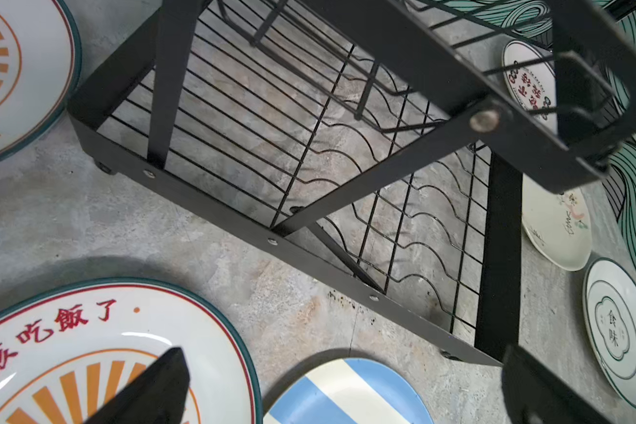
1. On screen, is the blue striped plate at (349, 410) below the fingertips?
Yes.
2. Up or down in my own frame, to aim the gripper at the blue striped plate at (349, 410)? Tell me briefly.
Move down.
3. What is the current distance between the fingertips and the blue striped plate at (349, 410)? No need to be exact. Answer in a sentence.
The separation between the fingertips and the blue striped plate at (349, 410) measures 24 centimeters.
